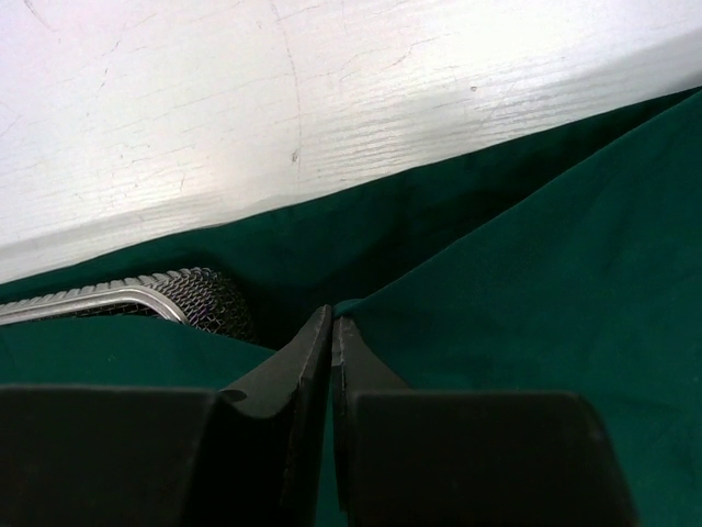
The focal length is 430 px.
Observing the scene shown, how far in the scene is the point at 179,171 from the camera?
0.762 ft

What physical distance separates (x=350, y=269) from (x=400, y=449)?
0.19 metres

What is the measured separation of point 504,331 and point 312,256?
0.329 feet

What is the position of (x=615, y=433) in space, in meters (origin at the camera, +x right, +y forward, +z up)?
(0.134, 0.216, -0.083)

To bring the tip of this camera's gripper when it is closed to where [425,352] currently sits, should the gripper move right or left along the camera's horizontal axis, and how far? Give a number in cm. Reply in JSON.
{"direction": "right", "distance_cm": 4.1}

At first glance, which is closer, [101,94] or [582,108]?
[582,108]

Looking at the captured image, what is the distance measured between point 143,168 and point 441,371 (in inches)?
7.58

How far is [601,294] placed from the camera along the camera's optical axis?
0.632ft

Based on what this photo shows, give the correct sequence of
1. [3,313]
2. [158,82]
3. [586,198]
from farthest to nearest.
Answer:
[158,82] → [3,313] → [586,198]

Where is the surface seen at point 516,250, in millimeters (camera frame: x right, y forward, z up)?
(71, 184, 8)

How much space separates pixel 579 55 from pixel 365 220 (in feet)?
0.38

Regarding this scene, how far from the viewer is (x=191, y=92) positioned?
0.719ft

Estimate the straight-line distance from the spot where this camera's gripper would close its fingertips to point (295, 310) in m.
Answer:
0.09

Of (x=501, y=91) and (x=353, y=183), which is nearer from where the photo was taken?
(x=501, y=91)

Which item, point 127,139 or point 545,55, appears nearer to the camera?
point 545,55

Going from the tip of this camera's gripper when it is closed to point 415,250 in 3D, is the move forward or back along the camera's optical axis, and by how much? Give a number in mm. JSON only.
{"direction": "forward", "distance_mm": 64}

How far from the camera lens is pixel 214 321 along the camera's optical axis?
0.655 feet

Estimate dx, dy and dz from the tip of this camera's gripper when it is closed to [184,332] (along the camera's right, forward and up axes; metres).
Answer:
(-0.065, 0.034, -0.010)

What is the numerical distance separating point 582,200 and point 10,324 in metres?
0.27

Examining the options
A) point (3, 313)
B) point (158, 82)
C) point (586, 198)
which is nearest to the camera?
point (586, 198)

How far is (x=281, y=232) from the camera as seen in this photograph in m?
0.22

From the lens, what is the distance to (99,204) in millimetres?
248

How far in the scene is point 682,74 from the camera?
0.17 metres

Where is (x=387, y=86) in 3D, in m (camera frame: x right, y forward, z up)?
(0.017, 0.200, 0.086)

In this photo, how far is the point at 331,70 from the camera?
0.20 metres

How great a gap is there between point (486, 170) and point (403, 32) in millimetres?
73

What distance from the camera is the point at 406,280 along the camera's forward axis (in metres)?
0.19
